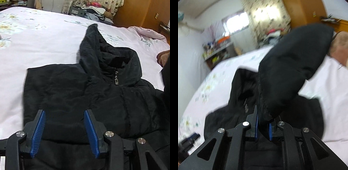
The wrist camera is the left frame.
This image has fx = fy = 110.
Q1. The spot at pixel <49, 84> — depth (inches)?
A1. 8.8in

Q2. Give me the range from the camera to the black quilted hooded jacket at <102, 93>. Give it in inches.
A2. 9.9in

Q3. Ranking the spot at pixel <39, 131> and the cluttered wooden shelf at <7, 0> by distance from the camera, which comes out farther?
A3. the cluttered wooden shelf at <7, 0>

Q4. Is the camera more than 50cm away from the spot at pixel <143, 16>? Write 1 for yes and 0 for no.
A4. 1

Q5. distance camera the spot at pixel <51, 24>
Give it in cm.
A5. 59.4cm

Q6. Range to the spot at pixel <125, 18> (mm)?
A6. 1508mm

